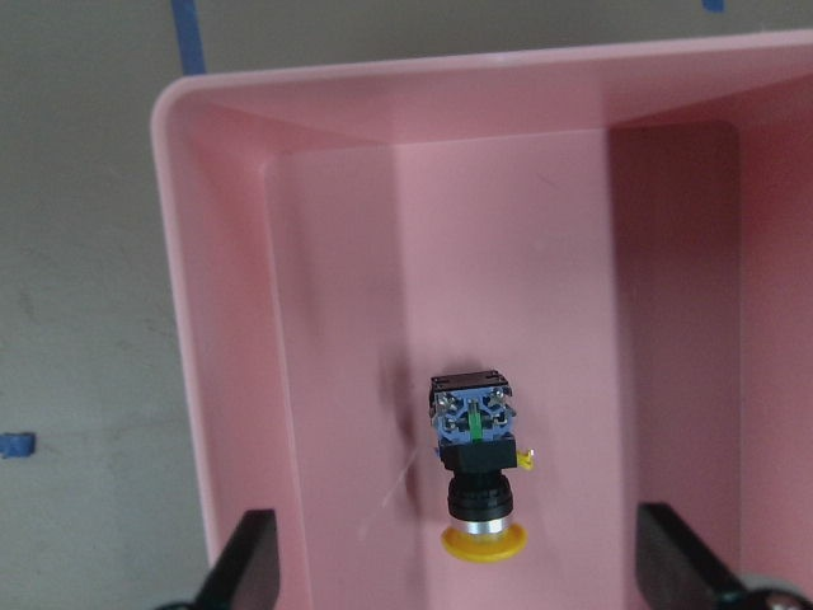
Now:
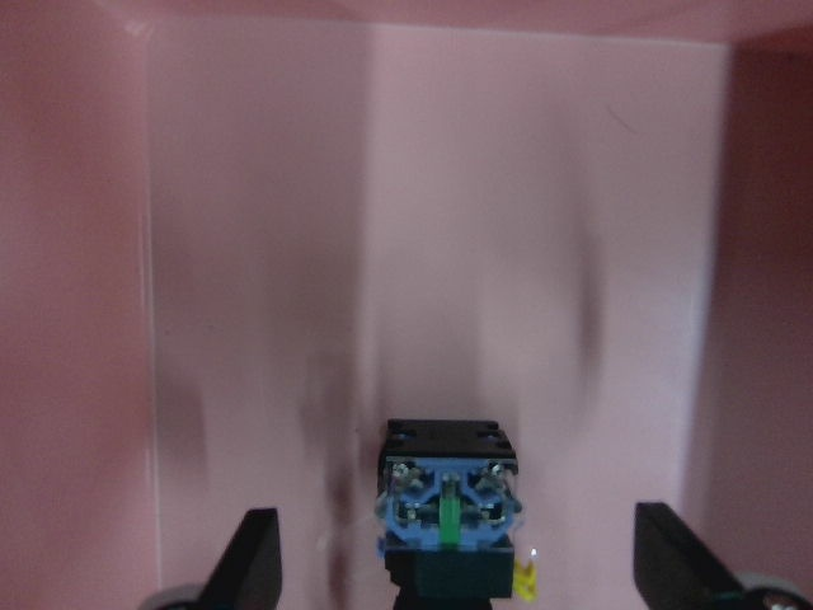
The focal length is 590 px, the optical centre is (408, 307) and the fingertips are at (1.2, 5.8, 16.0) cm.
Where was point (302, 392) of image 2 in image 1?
[377, 367]
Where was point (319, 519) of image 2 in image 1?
[395, 448]
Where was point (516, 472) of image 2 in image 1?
[511, 394]
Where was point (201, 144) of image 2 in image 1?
[300, 227]
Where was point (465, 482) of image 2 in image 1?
[481, 402]
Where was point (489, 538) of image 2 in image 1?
[499, 433]
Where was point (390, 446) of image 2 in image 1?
[435, 388]
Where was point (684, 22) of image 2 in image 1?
[574, 121]
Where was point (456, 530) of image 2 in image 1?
[480, 431]
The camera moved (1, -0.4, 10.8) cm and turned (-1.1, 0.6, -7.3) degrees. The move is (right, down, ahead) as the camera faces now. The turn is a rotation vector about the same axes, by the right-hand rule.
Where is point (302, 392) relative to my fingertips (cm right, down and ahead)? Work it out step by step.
Same point in image 1: (377, 367)
Lens distortion: small
Corrected for the turn = (377, 367) rotated by (1.1, -0.6, 7.3) degrees = (364, 351)
Parallax in x = 364 - 302 = 62 px
Pixels from centre = 364 - 408 = -44 px
Depth = (focal length * move right - pixels from centre * move ahead) / parallax = (590 * 1 - (-44) * 10.8) / 62 = (590 - (-475.2)) / 62 = 1065.2 / 62 = 17.2 cm
Right of the camera = (x - centre x) * depth / focal length = (302 - 408) * 17.2 / 590 = -3.1 cm
Down from the camera = (y - centre y) * depth / focal length = (392 - 307) * 17.2 / 590 = 2.5 cm
From the fingertips = (right, down, depth) - fingertips = (-3.1, 2.5, 17.2) - (1.2, 5.8, 16.0) = (-4.3, -3.3, 1.2) cm
Between the fingers? no
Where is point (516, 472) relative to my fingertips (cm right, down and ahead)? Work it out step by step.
Same point in image 1: (511, 394)
Lens distortion: small
Corrected for the turn = (511, 394) rotated by (1.1, -0.6, 7.3) degrees = (493, 394)
Parallax in y = 394 - 472 = -78 px
Pixels from centre = 394 - 307 = 87 px
Depth = (focal length * move down - pixels from centre * move ahead) / parallax = (590 * (-0.4) - 87 * 10.8) / (-78) = (-236 - 939.6) / (-78) = -1175.6 / (-78) = 15.1 cm
Right of the camera = (x - centre x) * depth / focal length = (516 - 408) * 15.1 / 590 = 2.8 cm
Down from the camera = (y - centre y) * depth / focal length = (472 - 307) * 15.1 / 590 = 4.2 cm
From the fingertips = (right, down, depth) - fingertips = (2.8, 4.2, 15.1) - (1.2, 5.8, 16.0) = (1.6, -1.6, -0.9) cm
Between the fingers? maybe
